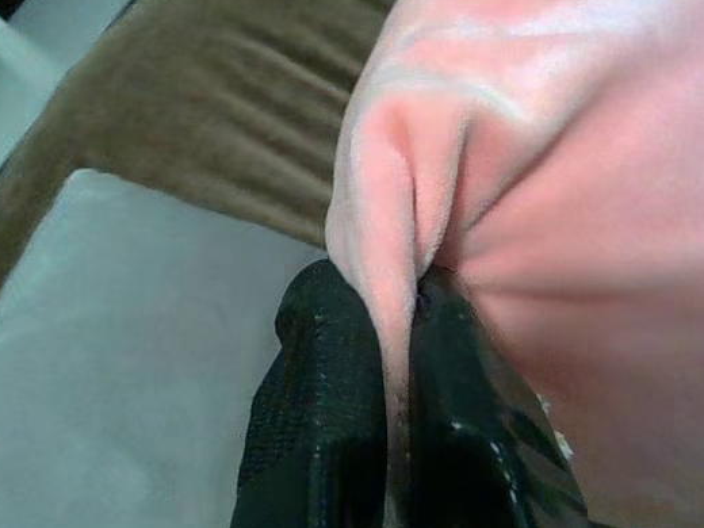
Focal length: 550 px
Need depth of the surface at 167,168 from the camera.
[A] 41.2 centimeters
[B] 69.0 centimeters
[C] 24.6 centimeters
[A]

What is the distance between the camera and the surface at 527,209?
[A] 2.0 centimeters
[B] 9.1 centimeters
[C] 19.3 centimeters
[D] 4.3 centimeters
[B]

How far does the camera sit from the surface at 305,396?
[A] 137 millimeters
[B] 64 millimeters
[B]

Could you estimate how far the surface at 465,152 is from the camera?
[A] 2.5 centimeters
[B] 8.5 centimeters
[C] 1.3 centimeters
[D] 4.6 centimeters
[B]

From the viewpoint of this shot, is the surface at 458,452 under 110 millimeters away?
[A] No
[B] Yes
[B]

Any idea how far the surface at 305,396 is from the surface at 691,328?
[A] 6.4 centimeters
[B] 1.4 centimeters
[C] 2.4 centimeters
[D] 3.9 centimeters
[A]

